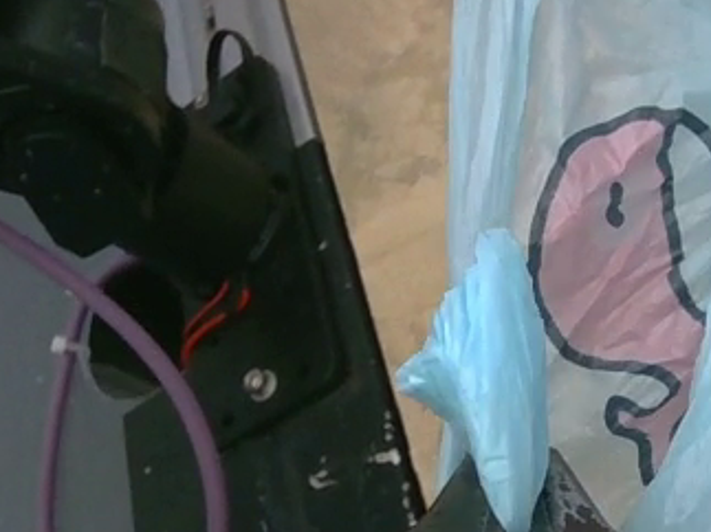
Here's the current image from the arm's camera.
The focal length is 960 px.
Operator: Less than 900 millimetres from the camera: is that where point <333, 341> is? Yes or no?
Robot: Yes.
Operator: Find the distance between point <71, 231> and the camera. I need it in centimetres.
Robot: It's about 37.7 centimetres away.
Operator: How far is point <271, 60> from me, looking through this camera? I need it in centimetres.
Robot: 50.5 centimetres from the camera.
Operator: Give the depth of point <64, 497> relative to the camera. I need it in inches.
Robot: 18.0 inches or so.
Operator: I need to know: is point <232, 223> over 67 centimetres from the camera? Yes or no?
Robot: No.
